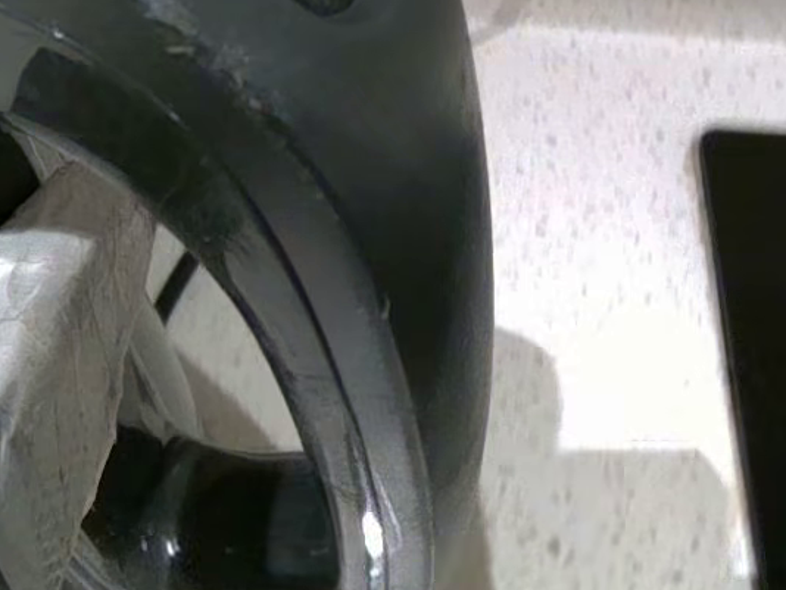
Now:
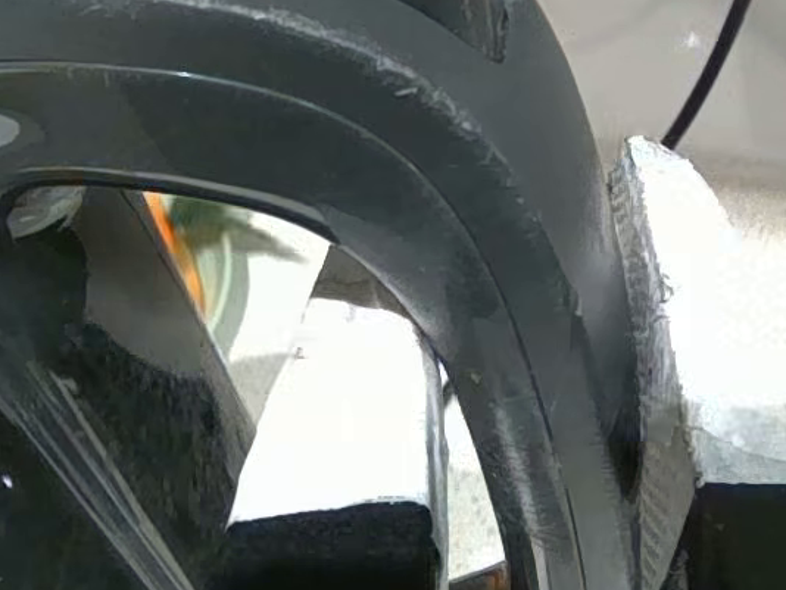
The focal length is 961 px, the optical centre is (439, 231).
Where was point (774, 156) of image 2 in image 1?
out of view
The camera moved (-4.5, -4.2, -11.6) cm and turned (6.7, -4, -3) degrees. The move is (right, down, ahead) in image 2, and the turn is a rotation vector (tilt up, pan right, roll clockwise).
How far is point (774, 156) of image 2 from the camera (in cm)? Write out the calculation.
In image 1: out of view, so can't triangulate
Depth ≈ 46.6 cm
